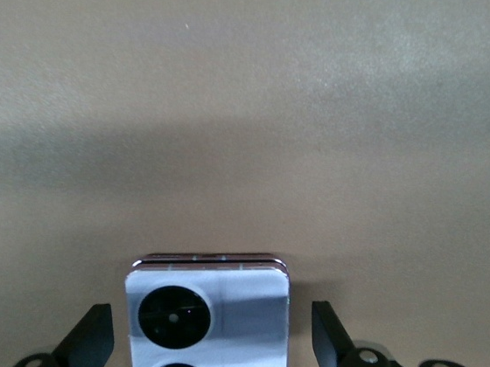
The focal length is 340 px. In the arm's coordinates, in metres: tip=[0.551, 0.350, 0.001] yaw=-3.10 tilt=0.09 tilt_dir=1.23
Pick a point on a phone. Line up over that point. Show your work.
Phone: pixel (208, 322)
Where the gripper would land: (212, 308)
Error right in the picture ≈ 0.000 m
Error up in the picture ≈ 0.002 m
Picture right, in the arm's axes = (cos(yaw), sin(yaw)) = (cos(-3.10), sin(-3.10)) = (-0.999, -0.042)
Picture up, in the arm's axes = (-sin(yaw), cos(yaw)) = (0.042, -0.999)
Move = error right × picture right + error up × picture up = 0.000 × (-0.999, -0.042) + 0.002 × (0.042, -0.999) = (0.000, -0.002) m
Goal = tip + move = (0.551, 0.350) + (0.000, -0.002) = (0.551, 0.348) m
Distance to move = √(0.000² + (-0.002)²) = 0.002 m
Lined up before the move (within 0.02 m)? 0.002 < 0.02, so yes
